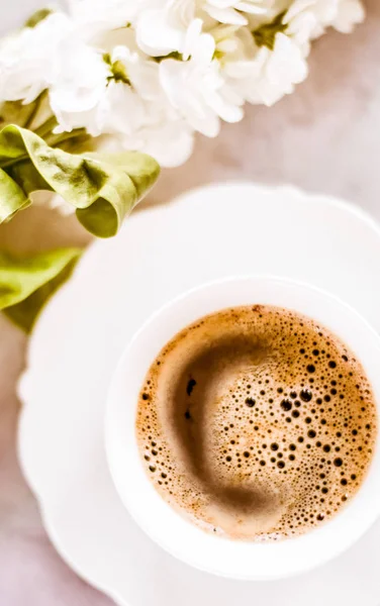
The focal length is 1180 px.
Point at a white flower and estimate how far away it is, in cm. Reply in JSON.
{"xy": [199, 87], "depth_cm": 31.9}
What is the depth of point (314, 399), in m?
0.35
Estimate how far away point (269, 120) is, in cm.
37.6
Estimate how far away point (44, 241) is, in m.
0.37
